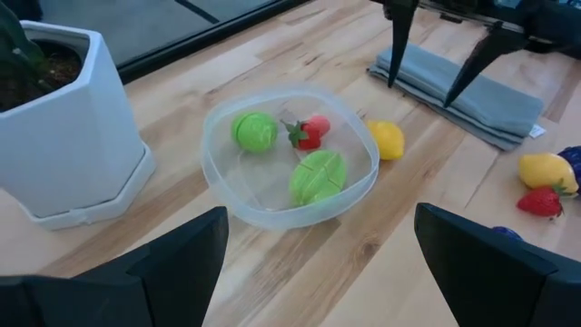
Scanning the photo from right to left, which object comes up first: the small red strawberry located at <539, 203> or the green ball located at <255, 127>?
A) the green ball B) the small red strawberry
B
Which vertical edge of the picture, left or right, is furthest from the small yellow fruit located at <386, 132>?
A) right B) left
B
If you widened the canvas to add room next to the green ball located at <255, 127> on the side away from the small red strawberry located at <539, 203>, which edge would you extend, left or right?
A) right B) left
B
If this photo were flipped top to bottom, which half would the white pot located at <77, 164> appear in, left or right?
A) left B) right
A
To look directly at the white pot located at <77, 164>, should a person sharing the camera's viewpoint turn right or left?
A) left B) right
A
